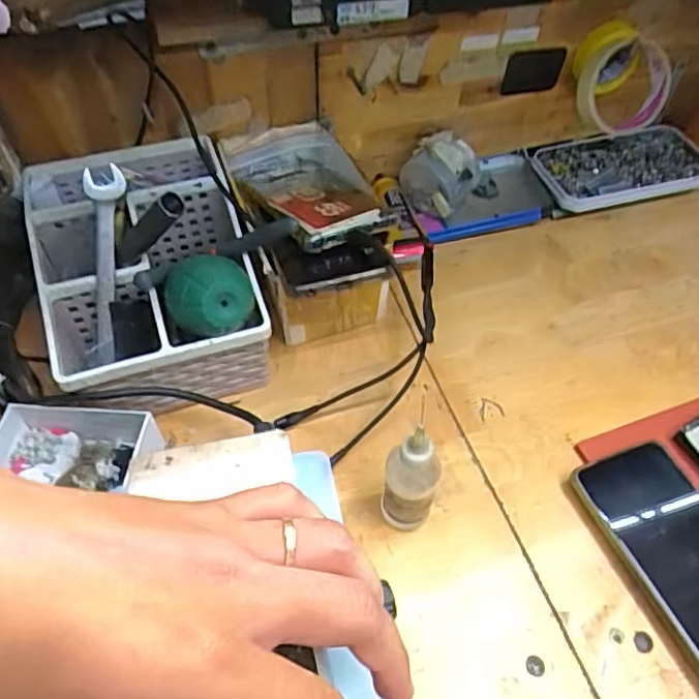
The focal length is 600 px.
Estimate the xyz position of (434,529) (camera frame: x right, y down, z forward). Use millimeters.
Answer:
(59, 125, 412)

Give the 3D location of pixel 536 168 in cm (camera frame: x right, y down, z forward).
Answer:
(18.5, -18.0, 59.3)

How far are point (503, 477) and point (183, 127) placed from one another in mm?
379

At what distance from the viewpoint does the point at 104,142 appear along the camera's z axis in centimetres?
49.2

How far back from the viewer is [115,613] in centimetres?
16.8

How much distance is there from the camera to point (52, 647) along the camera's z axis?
161 millimetres

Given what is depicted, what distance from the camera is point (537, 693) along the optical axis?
353 millimetres

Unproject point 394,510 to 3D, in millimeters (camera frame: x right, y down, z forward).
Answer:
(29, 104, 388)

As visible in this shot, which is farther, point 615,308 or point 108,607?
point 615,308

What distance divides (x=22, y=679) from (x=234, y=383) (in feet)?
1.029

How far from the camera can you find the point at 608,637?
1.212 feet

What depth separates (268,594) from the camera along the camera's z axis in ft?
0.626

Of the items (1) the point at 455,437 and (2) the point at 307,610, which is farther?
(1) the point at 455,437

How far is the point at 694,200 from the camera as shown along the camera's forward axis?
1.947 ft

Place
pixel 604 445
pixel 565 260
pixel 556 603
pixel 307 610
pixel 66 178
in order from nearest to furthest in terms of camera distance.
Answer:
1. pixel 307 610
2. pixel 556 603
3. pixel 604 445
4. pixel 66 178
5. pixel 565 260

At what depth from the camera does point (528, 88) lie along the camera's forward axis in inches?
22.11

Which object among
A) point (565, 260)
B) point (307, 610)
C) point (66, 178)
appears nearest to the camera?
point (307, 610)

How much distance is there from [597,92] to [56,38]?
463 millimetres

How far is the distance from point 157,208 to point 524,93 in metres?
0.371

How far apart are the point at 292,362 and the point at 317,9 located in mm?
260

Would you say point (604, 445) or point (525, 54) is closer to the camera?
point (604, 445)

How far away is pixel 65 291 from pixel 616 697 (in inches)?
17.43

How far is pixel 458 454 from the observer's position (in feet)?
1.469
